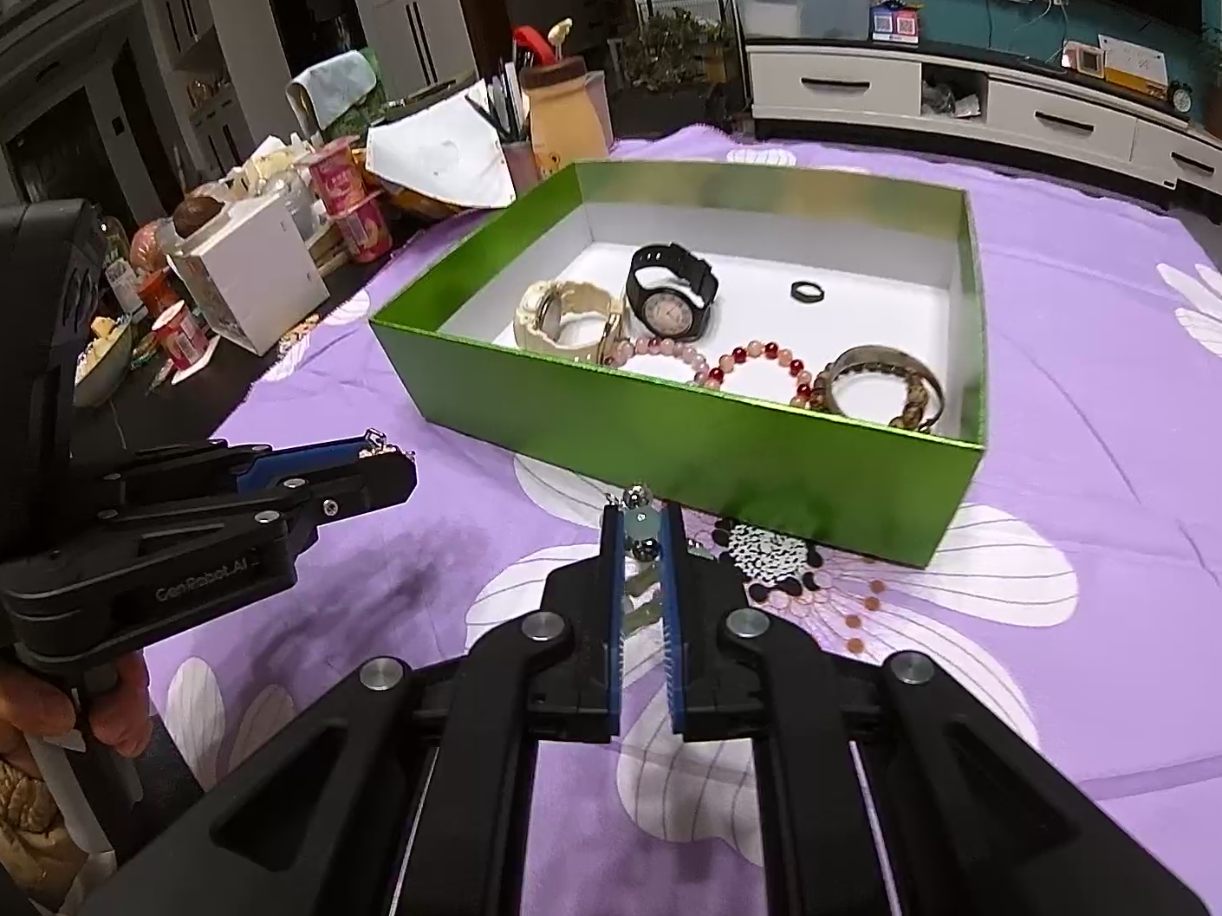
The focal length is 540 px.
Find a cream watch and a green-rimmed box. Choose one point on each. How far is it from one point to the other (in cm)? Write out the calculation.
Cream watch: pixel (539, 316), depth ≈ 29.2 cm
Green-rimmed box: pixel (891, 250), depth ≈ 30.3 cm
Difference in the image plane ≈ 21.9 cm
Depth difference = 30.3 - 29.2 = 1.1 cm
Distance = √(difference in the image plane² + depth difference²) = √(21.9² + 1.1²) = 21.9 cm
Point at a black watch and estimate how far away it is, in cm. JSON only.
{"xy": [669, 312], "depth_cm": 29.5}
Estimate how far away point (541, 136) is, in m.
0.45
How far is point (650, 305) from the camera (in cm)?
29.5
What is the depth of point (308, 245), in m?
0.48
